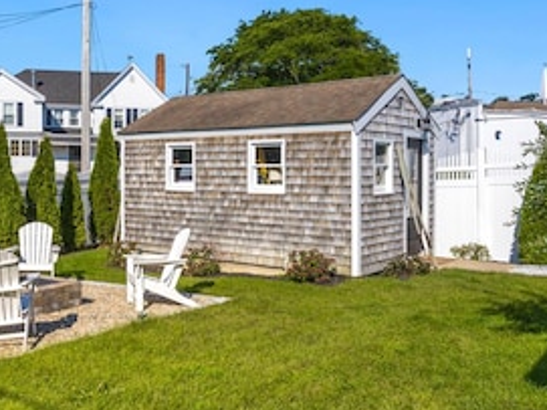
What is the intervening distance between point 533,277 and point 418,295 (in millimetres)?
3239

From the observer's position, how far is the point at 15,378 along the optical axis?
17.2 feet

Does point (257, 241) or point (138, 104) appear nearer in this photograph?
point (257, 241)

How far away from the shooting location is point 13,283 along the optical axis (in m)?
6.15

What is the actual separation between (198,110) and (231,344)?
8270mm

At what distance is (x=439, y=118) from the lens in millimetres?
22505

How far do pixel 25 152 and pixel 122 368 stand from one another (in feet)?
98.3

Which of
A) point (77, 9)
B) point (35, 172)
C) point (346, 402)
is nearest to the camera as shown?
point (346, 402)

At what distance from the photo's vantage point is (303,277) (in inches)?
427

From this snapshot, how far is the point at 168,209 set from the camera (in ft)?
44.1

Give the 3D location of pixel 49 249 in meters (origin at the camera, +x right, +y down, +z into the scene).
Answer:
(-3.46, 0.69, 9.33)

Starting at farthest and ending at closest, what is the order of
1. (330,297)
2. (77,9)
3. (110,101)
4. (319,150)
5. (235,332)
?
(110,101) > (77,9) > (319,150) > (330,297) > (235,332)

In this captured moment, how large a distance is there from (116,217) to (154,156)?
3161 mm

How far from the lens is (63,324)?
24.2 feet

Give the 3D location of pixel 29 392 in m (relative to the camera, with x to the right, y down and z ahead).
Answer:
(-1.97, 1.51, 4.91)

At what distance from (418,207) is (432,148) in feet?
4.46

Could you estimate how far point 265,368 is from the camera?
5.72 metres

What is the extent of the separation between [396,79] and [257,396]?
8560mm

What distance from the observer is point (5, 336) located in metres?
6.24

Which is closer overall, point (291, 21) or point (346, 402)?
point (346, 402)

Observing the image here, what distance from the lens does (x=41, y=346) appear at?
6.31 metres

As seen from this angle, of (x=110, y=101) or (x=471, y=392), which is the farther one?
(x=110, y=101)

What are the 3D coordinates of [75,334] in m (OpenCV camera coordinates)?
(-2.23, 1.44, 6.88)
